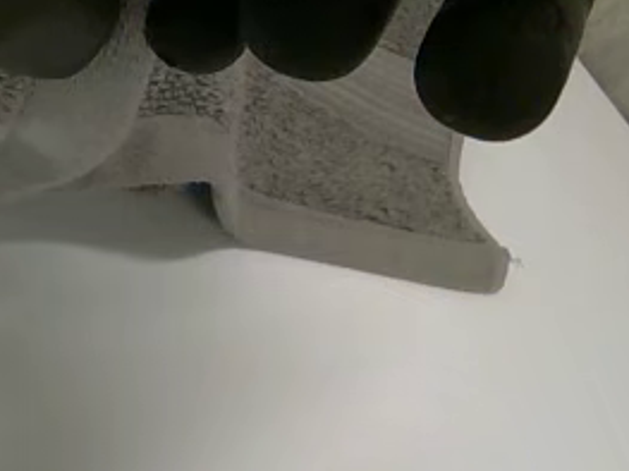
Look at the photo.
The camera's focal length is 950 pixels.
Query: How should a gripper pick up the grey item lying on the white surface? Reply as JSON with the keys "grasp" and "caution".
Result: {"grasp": "pinch a raised fold or a free edge", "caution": "pull gently so it does not snag or slip"}
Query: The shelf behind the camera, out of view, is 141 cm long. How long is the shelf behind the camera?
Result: 141 cm long
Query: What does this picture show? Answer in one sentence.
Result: A grey, textured cloth with smooth bands along its edges lies folded on a white surface, with dark rounded gripper fingers at the top of the view.
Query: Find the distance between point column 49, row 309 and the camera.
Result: 0.240 metres
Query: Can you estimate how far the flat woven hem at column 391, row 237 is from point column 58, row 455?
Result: 0.175 metres
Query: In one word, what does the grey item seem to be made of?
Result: Fabric
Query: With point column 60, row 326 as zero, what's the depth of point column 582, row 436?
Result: 0.146 metres
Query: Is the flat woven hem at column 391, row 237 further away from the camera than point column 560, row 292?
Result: No
